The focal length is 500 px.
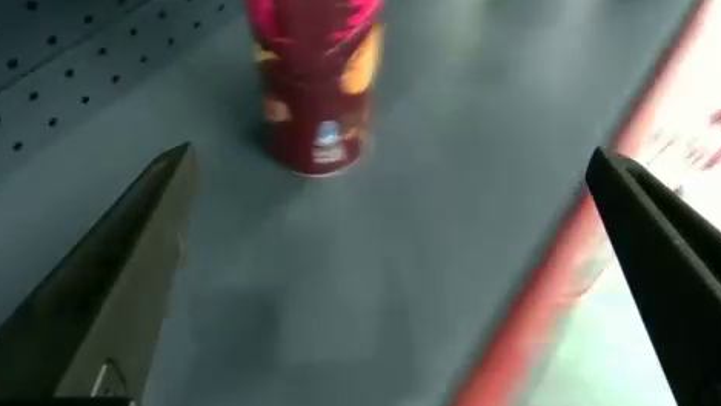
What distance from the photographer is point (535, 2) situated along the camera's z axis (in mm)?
434

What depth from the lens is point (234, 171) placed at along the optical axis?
1.066ft

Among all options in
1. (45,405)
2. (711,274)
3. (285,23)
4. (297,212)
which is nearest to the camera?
(45,405)

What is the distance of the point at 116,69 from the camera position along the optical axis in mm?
344

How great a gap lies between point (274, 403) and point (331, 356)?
3.5 centimetres

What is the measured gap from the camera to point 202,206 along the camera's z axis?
31.0cm

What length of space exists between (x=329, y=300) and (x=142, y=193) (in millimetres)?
186

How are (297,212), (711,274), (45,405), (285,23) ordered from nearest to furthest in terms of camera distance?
(45,405), (711,274), (285,23), (297,212)

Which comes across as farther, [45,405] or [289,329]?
[289,329]

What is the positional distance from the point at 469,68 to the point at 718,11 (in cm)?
25.1

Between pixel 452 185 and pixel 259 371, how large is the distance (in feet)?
0.520

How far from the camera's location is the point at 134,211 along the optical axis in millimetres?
98

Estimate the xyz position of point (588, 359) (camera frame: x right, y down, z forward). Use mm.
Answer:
(134, 92, 301)

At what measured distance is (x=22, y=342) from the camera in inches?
2.86

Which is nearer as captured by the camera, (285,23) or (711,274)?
(711,274)

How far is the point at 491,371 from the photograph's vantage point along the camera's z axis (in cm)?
26.2

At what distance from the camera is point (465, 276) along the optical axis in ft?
0.941

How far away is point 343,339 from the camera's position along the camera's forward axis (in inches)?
10.50

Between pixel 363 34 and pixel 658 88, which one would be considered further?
pixel 658 88

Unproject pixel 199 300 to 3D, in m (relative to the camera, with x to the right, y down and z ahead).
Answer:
(-0.087, 0.053, 0.277)

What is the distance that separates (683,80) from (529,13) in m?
0.131

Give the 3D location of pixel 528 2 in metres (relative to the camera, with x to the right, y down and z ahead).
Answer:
(0.146, -0.174, 0.434)

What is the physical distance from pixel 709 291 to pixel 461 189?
0.236m
